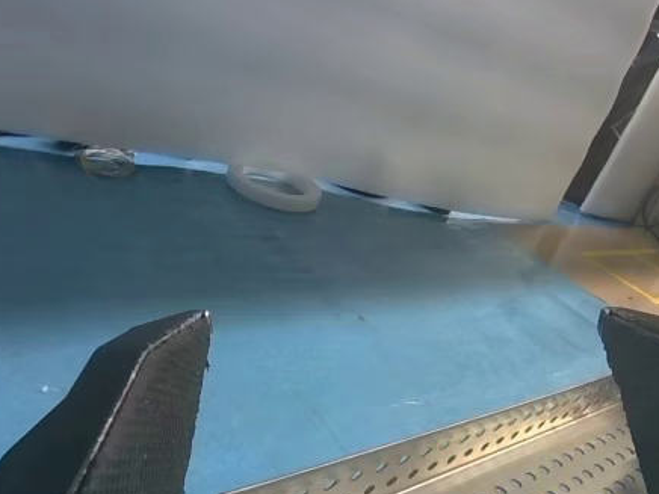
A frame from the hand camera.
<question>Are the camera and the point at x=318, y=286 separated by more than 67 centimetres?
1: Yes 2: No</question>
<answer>2</answer>
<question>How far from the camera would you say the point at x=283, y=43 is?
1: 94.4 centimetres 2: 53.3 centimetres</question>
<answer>2</answer>
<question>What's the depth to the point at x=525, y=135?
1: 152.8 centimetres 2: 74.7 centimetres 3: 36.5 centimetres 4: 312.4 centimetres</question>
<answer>2</answer>
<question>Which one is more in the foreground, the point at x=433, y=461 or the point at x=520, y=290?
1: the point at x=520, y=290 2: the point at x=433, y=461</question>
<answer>2</answer>
